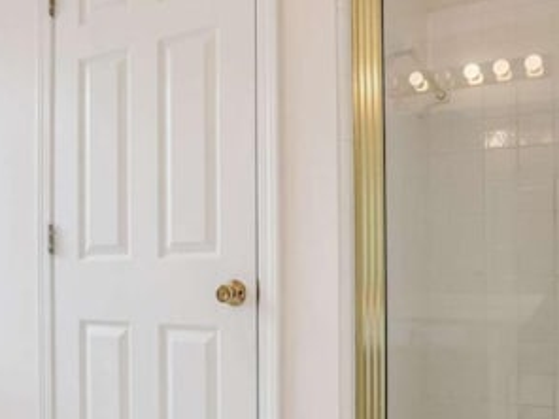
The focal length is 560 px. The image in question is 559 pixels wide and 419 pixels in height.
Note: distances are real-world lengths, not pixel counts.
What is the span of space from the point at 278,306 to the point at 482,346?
2.98ft

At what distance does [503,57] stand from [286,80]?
89 cm

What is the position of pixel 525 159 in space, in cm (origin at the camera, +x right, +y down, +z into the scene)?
(81, -15, 197)

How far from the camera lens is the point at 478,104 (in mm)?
2006

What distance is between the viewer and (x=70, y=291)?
1.69 meters

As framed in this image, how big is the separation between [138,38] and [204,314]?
2.72 ft

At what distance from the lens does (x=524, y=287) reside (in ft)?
6.16

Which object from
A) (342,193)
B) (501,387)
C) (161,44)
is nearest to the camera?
(342,193)

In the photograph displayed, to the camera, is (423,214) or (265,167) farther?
(423,214)

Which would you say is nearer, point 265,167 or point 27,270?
point 265,167

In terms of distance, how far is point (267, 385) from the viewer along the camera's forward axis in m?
1.38

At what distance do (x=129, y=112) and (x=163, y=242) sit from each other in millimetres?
408

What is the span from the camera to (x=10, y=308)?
181cm

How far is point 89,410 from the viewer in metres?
1.62

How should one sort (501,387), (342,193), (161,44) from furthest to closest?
(501,387) > (161,44) > (342,193)

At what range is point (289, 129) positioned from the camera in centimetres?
146

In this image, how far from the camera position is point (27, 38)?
1.88 m

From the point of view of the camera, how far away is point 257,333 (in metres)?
1.42

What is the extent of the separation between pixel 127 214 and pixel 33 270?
44 cm

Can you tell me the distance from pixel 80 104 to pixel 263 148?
67 cm

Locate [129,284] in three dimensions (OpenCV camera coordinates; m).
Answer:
(-0.45, 0.22, 1.61)

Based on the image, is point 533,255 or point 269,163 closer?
point 269,163

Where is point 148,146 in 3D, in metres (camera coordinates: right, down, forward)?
(-0.39, -0.18, 1.62)
